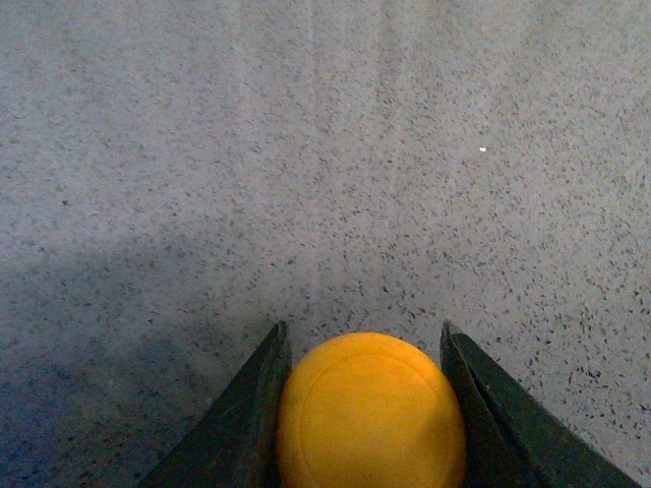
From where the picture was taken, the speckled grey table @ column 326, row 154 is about 23 centimetres away.
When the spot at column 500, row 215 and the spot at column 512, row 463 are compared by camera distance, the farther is the spot at column 500, row 215.
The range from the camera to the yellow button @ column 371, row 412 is 7 centimetres.
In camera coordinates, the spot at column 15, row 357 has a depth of 16 centimetres.
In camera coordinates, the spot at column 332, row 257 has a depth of 19 centimetres.
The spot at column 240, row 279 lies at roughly 18 centimetres from the camera.
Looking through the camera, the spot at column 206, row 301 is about 17 centimetres away.
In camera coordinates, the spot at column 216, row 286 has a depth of 18 centimetres.
